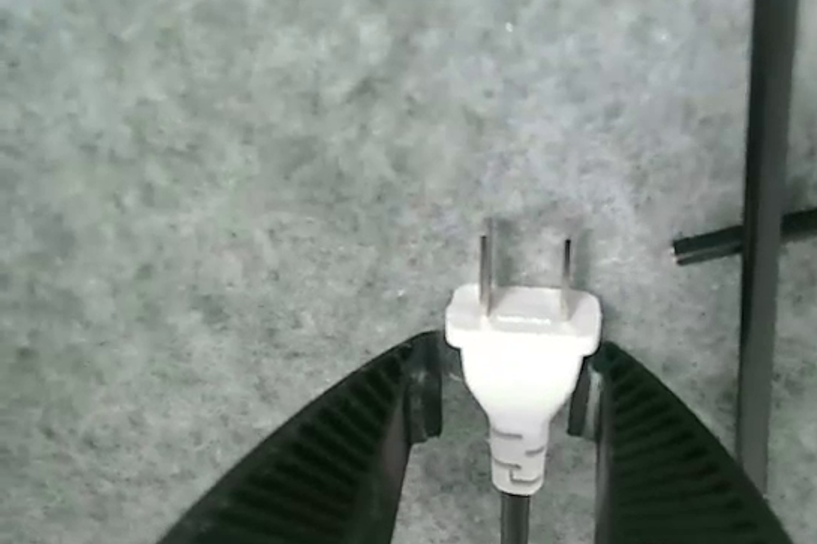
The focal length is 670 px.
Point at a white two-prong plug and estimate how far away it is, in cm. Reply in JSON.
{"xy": [525, 340], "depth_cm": 10.6}
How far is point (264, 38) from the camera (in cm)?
9.7
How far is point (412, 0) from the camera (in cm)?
9.4
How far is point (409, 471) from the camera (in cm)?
13.5
